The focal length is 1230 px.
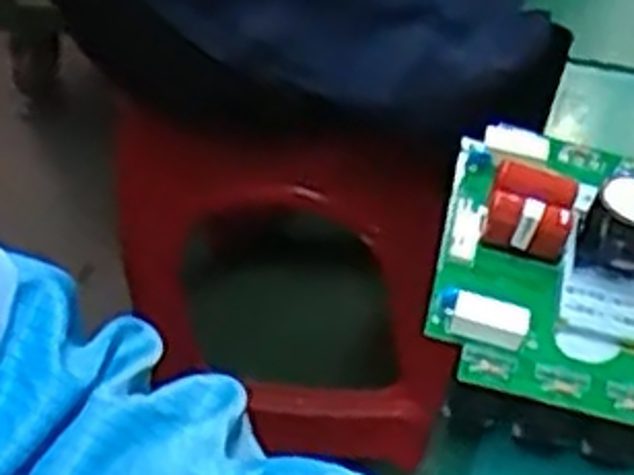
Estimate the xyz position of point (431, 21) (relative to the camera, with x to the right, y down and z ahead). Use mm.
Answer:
(74, -139, 788)

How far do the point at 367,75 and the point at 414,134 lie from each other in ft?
0.163

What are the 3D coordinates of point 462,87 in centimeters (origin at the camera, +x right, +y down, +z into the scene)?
(9.3, -9.6, 78.6)

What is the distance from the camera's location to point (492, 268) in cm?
39.0

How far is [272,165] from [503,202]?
56.3 centimetres

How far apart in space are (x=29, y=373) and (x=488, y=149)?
16.5 centimetres

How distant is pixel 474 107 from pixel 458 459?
0.420 metres

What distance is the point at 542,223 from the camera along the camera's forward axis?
382 mm

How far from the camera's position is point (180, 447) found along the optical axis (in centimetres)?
33.9

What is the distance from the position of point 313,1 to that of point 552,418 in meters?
0.486

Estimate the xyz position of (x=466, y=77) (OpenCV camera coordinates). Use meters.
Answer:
(0.096, -0.103, 0.786)

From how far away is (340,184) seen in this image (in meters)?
0.912

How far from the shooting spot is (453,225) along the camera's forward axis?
39.1 centimetres

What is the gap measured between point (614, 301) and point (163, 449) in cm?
14.5

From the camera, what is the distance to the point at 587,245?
0.376m

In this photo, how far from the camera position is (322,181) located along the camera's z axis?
93.0cm

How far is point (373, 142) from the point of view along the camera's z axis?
0.814 meters

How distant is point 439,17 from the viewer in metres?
0.788
